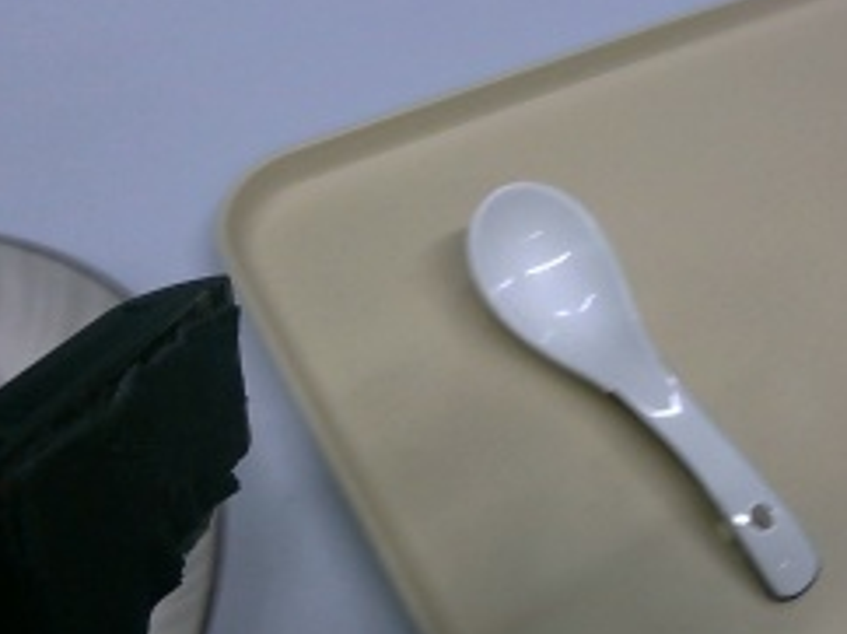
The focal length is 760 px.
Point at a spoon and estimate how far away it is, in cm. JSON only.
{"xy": [547, 267], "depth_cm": 22.6}
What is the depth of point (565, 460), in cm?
20.7
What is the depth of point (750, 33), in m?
0.332
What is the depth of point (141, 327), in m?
0.075
